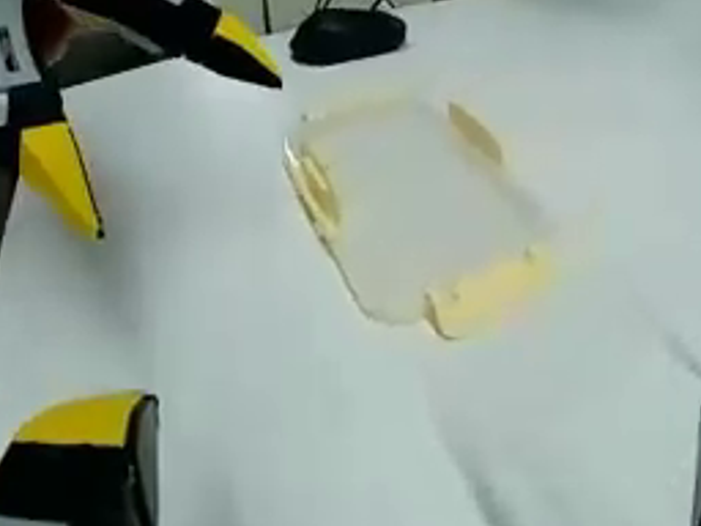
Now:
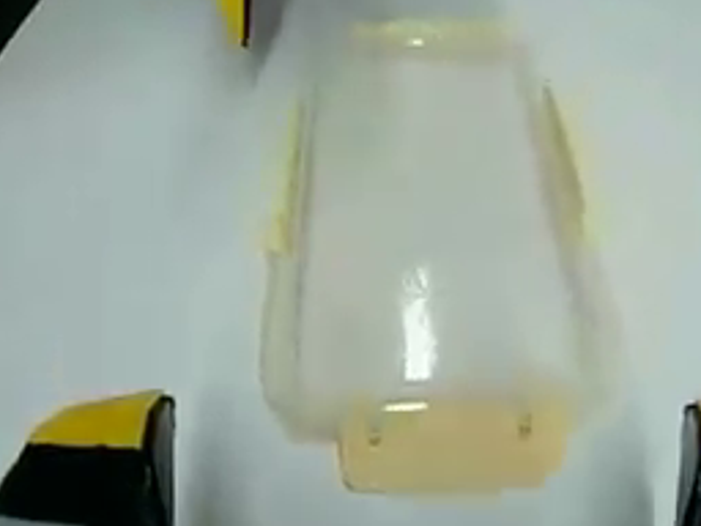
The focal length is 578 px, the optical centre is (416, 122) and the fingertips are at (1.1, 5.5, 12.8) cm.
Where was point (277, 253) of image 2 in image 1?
[329, 237]
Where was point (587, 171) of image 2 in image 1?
[493, 144]
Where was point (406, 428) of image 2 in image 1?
[466, 283]
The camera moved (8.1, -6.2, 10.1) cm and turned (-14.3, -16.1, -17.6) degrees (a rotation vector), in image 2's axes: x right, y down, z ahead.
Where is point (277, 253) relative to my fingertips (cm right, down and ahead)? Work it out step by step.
In image 1: (329, 237)
Lens distortion: small
With the camera's turn undone = (329, 237) rotated by (14.3, 16.1, 17.6) degrees = (483, 86)
Disparity in x = 483 - 277 = 206 px
Pixels from centre = 483 - 416 = 67 px
Depth = (focal length · move right - pixels from centre · move ahead) / disparity = (578 · 8.1 - 67 · 10.1) / 206 = (4681.8 - 676.7) / 206 = 4005.1 / 206 = 19.4 cm
Right of the camera ≈ -4.8 cm
Down from the camera ≈ 4.6 cm
Offset = (right, down, depth) - fingertips = (-4.8, 4.6, 19.4) - (1.1, 5.5, 12.8) = (-5.9, -0.9, 6.6) cm
Between the fingers? no
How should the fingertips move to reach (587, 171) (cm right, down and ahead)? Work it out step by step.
In image 1: (493, 144)
Lens distortion: small
With the camera's turn undone = (493, 144) rotated by (14.3, 16.1, 17.6) degrees = (682, 47)
Disparity in y = 47 - 171 = -124 px
Pixels from centre = 47 - 122 = -75 px
Depth = (focal length · move down - pixels from centre · move ahead) / disparity = (578 · (-6.2) - (-75) · 10.1) / (-124) = (-3583.6 - (-757.5)) / (-124) = -2826.1 / (-124) = 22.8 cm
Right of the camera ≈ 6.9 cm
Down from the camera ≈ 2.0 cm
Offset = (right, down, depth) - fingertips = (6.9, 2.0, 22.8) - (1.1, 5.5, 12.8) = (5.8, -3.5, 10.0) cm
Between the fingers? no
